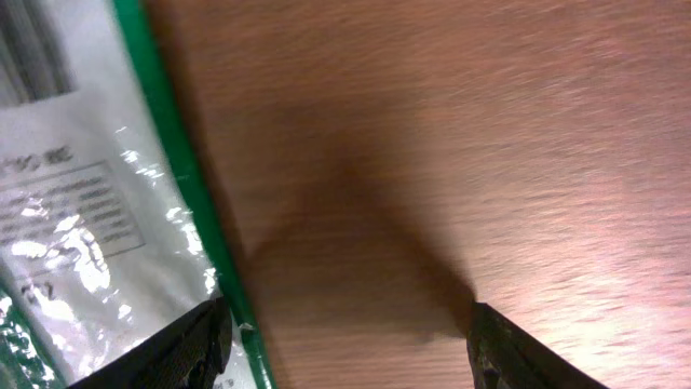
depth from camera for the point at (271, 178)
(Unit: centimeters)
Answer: approx. 8.9 centimeters
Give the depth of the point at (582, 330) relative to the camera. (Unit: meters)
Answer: approx. 0.096 meters
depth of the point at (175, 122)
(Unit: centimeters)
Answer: approx. 8.4 centimeters
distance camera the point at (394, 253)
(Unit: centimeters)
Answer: approx. 9.3 centimeters
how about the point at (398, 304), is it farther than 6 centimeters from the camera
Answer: yes
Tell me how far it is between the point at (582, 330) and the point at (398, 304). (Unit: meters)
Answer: approx. 0.052 meters
